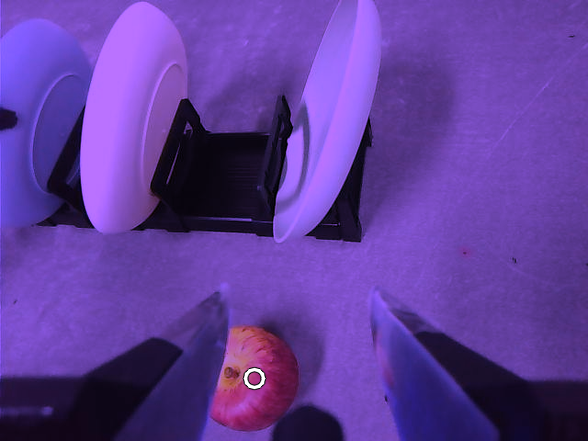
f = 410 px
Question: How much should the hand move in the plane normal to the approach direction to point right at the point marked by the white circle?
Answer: 1.2 inches to the left, then 5.2 inches down.

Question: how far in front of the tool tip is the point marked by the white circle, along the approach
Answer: 4.4 inches.

